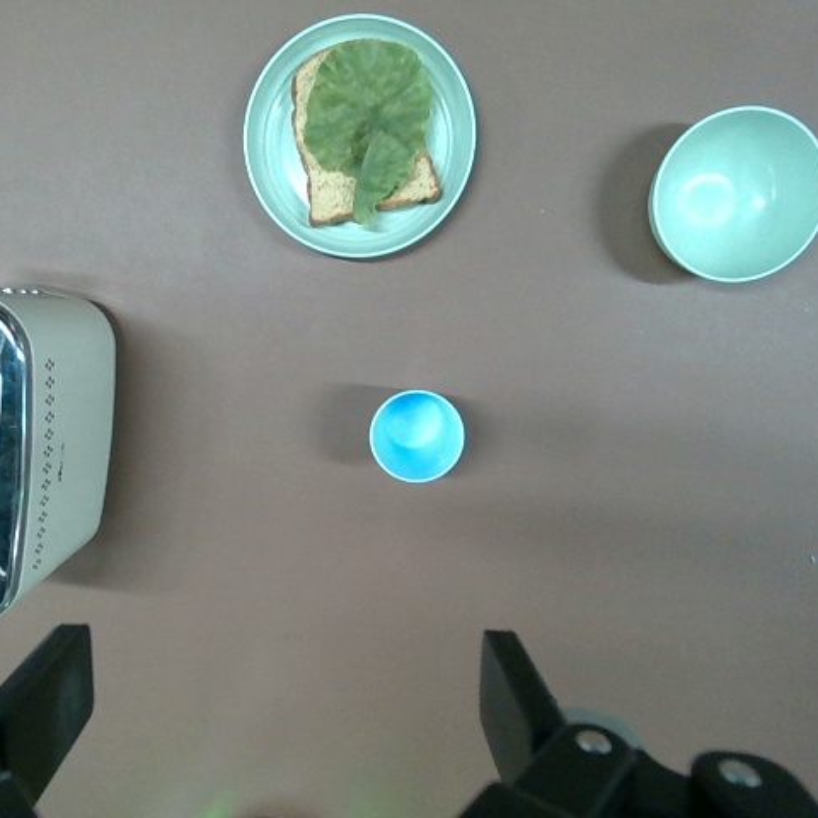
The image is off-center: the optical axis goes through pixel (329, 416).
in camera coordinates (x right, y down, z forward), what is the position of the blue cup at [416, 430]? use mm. (82, 13, 619)
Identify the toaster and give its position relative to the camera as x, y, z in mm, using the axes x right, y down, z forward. (-228, -32, 460)
